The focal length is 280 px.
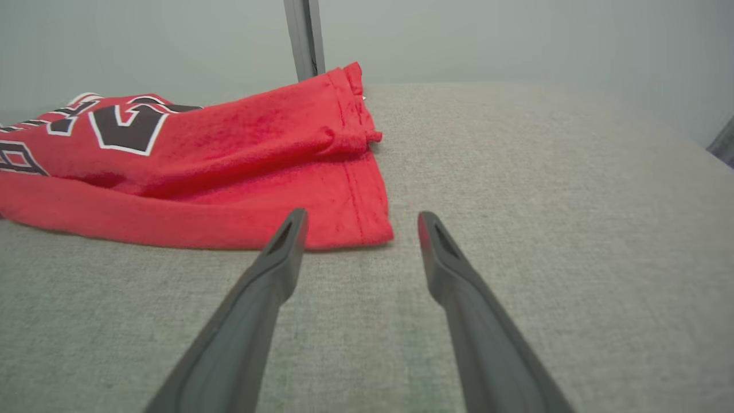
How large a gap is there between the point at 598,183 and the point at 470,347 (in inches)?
7.61

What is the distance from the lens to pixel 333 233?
0.492 ft

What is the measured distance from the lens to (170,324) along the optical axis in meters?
0.125

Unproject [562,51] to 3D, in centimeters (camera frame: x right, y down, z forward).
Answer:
(41.2, -31.7, 57.4)

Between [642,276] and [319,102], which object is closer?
[642,276]

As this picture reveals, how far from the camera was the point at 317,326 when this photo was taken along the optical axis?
123 millimetres

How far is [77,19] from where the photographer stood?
0.534 meters

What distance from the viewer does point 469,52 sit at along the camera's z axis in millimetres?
581

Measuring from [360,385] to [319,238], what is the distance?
70mm

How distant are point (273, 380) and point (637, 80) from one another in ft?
2.903

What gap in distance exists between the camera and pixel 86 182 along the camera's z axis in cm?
16.5

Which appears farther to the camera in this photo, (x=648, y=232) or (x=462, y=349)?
(x=648, y=232)

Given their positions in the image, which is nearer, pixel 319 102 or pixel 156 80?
pixel 319 102

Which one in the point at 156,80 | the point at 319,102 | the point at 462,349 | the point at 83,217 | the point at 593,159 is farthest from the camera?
the point at 156,80

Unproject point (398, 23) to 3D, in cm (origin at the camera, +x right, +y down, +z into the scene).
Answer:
(6.5, -35.5, 55.0)

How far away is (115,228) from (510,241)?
0.223 m

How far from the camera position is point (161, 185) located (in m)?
0.168

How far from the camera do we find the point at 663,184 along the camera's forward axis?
0.191 metres

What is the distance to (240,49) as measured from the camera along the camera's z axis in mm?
579

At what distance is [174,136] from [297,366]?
15.6cm

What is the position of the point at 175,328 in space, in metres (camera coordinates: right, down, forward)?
(-0.086, 0.057, 0.124)

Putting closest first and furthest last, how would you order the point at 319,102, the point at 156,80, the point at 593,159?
the point at 593,159 < the point at 319,102 < the point at 156,80

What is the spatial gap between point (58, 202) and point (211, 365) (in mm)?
188
